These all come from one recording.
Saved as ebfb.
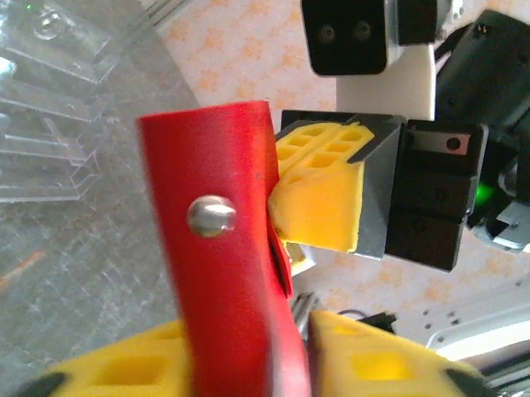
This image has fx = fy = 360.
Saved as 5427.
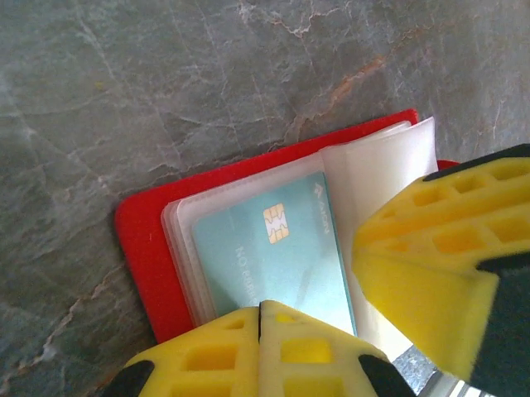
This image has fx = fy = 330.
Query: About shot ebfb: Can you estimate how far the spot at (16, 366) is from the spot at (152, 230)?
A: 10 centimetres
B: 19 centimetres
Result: B: 19 centimetres
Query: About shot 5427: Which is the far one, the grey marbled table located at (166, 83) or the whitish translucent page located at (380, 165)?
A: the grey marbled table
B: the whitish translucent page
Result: B: the whitish translucent page
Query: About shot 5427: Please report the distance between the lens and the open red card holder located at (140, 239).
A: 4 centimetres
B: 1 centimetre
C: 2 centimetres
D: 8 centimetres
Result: D: 8 centimetres
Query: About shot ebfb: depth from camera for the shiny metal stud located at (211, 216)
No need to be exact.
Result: 6 centimetres
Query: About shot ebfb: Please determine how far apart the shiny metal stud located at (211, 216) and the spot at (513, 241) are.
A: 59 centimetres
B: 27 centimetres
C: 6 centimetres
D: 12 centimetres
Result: B: 27 centimetres
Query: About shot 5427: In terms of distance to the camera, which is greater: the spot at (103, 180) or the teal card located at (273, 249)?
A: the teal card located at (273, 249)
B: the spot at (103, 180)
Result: A: the teal card located at (273, 249)
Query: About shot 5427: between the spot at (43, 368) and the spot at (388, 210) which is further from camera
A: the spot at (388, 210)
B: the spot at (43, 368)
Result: A: the spot at (388, 210)
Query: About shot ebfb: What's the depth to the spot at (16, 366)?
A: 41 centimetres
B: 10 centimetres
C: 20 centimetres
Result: C: 20 centimetres
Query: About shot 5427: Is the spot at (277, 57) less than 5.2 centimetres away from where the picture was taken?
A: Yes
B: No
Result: B: No
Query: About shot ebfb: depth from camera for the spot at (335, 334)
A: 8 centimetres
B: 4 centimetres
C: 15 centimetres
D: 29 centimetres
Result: A: 8 centimetres
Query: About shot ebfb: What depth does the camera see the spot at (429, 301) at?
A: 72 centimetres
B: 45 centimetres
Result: A: 72 centimetres
